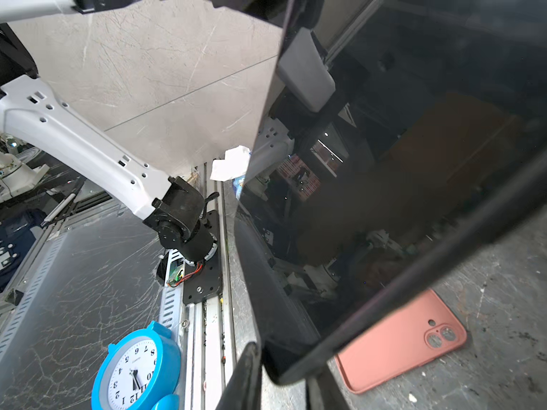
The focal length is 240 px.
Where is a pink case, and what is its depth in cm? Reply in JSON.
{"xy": [413, 336], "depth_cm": 29.2}
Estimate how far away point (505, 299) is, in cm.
28.9
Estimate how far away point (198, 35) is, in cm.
52.0
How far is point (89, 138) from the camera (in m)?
0.31
